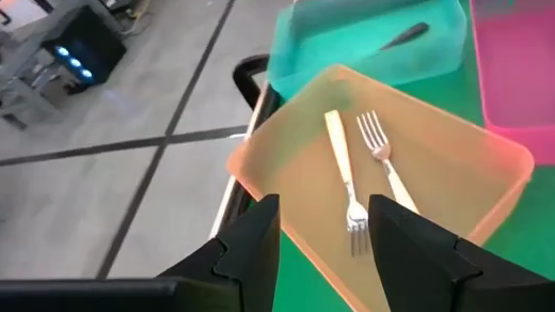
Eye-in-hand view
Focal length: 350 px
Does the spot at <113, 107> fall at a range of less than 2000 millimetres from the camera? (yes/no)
No
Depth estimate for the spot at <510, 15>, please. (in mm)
428 millimetres
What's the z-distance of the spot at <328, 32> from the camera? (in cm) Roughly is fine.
58 centimetres
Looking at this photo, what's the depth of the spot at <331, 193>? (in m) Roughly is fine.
0.40 metres
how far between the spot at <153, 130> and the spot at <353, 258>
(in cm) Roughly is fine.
213 centimetres
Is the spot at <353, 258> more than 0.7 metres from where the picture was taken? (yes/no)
No
